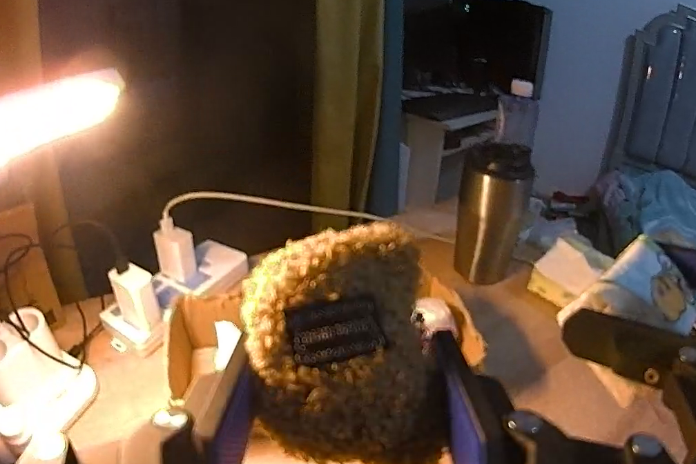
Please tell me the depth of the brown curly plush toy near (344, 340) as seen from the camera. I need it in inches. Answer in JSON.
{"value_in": 4.0}
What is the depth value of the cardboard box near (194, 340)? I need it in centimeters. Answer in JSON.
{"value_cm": 39.9}
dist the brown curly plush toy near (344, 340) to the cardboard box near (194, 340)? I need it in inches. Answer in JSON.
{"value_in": 13.5}
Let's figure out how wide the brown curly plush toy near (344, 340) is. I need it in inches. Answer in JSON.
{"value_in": 1.7}
